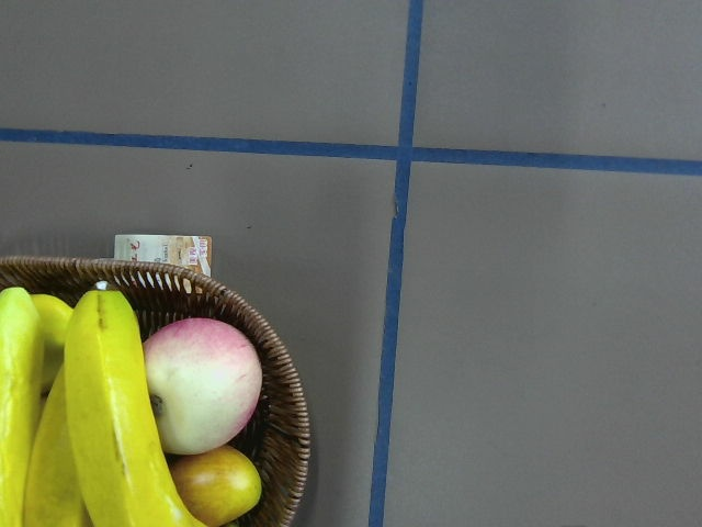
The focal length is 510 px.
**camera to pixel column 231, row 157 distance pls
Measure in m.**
I'd say 0.380 metres.

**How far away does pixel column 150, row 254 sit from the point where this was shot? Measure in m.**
Maybe 0.373 metres.

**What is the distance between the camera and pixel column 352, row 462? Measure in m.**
About 0.364 metres.

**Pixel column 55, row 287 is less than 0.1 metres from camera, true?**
No.

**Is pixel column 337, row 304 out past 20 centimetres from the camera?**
Yes.

